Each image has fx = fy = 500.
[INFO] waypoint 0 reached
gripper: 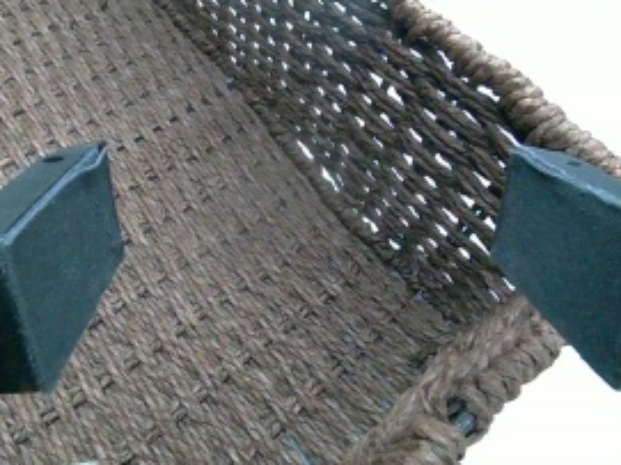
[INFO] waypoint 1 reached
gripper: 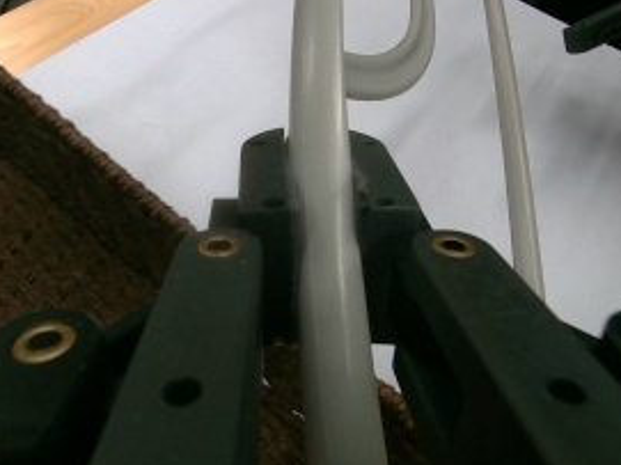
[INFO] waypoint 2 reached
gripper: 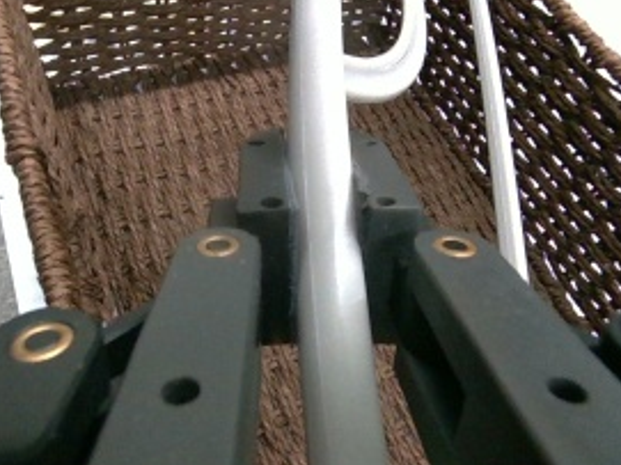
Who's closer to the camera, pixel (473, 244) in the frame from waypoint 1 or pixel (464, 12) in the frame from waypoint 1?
Pixel (473, 244) in the frame from waypoint 1
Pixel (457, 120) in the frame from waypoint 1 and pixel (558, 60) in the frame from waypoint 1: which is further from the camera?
Pixel (558, 60) in the frame from waypoint 1
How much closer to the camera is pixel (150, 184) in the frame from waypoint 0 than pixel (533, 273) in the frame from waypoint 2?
6.5 centimetres
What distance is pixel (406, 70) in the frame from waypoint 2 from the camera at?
About 14.0 centimetres
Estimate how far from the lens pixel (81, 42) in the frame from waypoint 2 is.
About 28.1 centimetres
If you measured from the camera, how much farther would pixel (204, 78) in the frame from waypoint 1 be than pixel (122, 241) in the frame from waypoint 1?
About 13.4 centimetres
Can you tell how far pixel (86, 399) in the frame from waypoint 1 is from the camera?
About 6.0 centimetres
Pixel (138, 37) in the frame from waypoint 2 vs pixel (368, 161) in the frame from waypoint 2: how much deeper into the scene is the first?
About 19.1 centimetres
